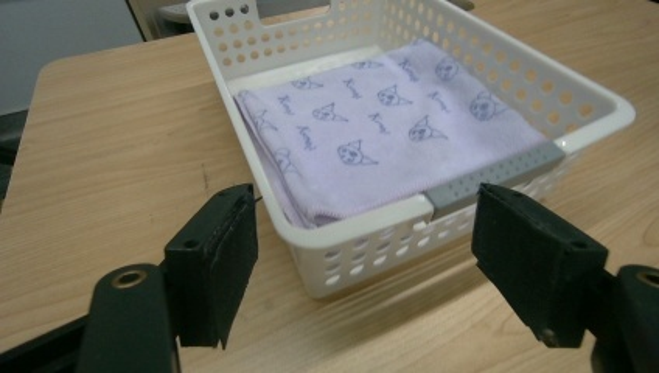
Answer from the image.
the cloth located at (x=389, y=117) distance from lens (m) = 0.274
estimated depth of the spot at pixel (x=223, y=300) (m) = 0.075
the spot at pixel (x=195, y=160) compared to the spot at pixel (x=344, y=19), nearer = spot at pixel (x=195, y=160)
